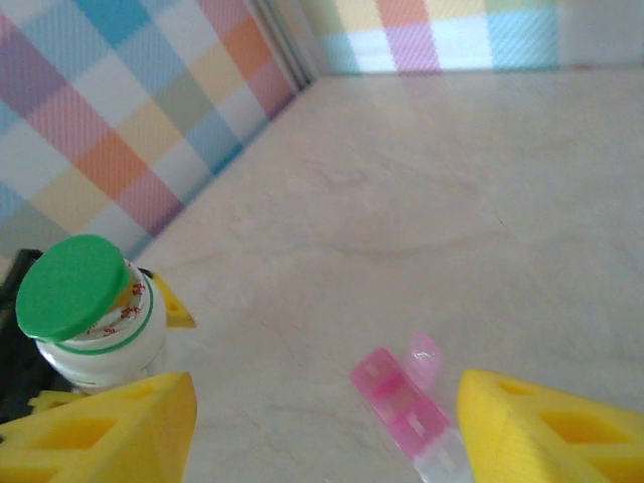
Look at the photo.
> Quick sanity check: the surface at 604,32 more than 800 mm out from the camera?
No.
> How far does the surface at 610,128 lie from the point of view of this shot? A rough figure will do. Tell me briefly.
Around 408 mm.
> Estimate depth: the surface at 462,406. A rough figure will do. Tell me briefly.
The surface at 462,406 sits about 90 mm away.
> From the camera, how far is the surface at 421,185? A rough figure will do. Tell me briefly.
Around 479 mm.
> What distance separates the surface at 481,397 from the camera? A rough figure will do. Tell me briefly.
80 mm from the camera.
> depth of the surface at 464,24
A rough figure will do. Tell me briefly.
About 547 mm from the camera.
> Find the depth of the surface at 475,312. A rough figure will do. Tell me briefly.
Maybe 346 mm.
